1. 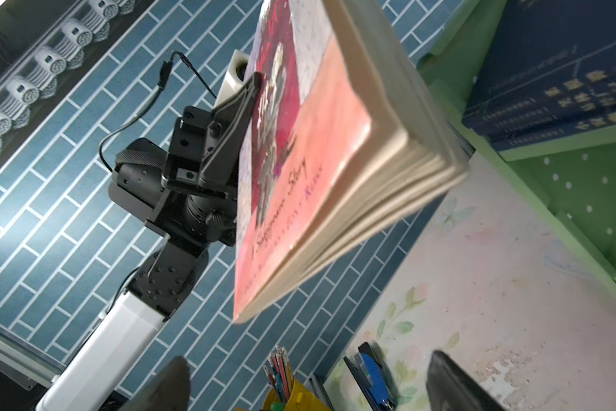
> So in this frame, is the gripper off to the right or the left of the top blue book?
Left.
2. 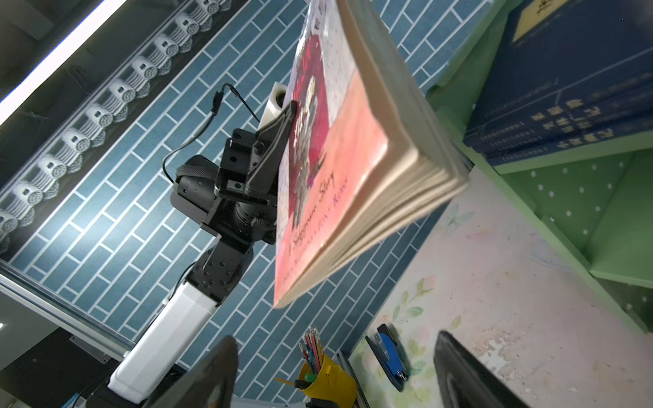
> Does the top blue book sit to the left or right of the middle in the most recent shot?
Right.
